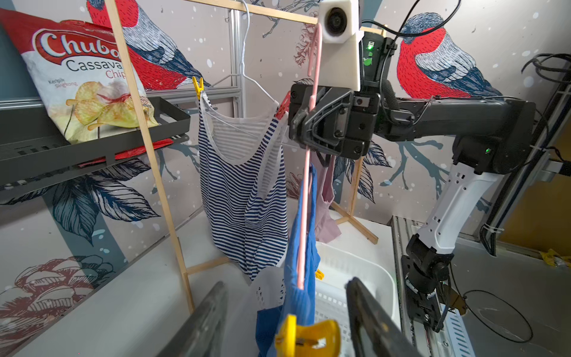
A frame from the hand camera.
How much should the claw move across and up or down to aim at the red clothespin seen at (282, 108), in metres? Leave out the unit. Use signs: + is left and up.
[+0.003, +0.021]
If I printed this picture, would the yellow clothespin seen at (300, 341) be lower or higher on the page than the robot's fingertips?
lower
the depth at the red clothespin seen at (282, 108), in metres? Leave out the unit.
0.380
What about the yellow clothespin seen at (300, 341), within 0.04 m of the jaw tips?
yep
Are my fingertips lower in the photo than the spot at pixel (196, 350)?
nope
